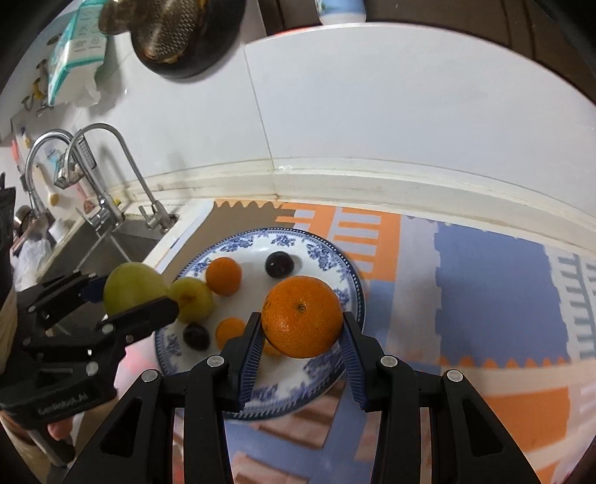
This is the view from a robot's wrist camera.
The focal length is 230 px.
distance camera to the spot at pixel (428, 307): 18.6 cm
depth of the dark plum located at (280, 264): 22.6 cm
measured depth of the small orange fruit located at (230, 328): 17.7 cm
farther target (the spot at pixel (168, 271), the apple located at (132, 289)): the spot at pixel (168, 271)
